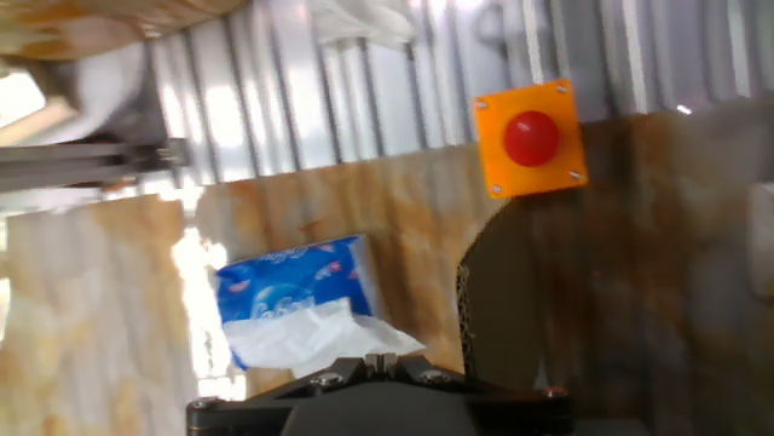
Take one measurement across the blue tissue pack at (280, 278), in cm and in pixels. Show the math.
Real size: about 14.1 cm
Edge pixels: (219, 281), (374, 275)
Size in the image = sqrt((374 - 219)^2 + (281 - 275)^2) = 155 px
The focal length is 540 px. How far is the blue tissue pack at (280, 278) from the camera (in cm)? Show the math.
Depth = focal length * real size / size in the image = 540 * 14.1 / 155 = 49.1 cm
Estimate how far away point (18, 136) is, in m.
0.495
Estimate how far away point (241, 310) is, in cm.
47.5
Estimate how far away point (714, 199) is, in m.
0.449
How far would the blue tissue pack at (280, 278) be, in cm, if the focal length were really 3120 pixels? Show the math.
Depth = focal length * real size / size in the image = 3120 * 14.1 / 155 = 283.8 cm
